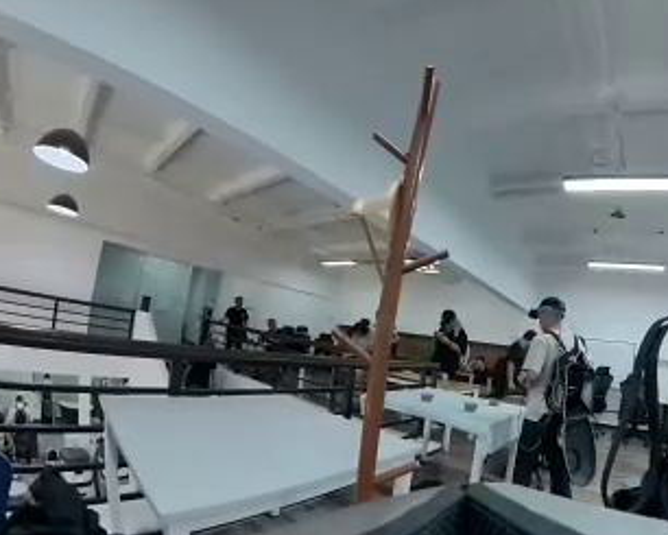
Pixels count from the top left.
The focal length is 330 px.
**Question:** Where in the image do you see the coat rack, and how far from the camera (in m)?
**Answer:** (391, 289), 0.58 metres

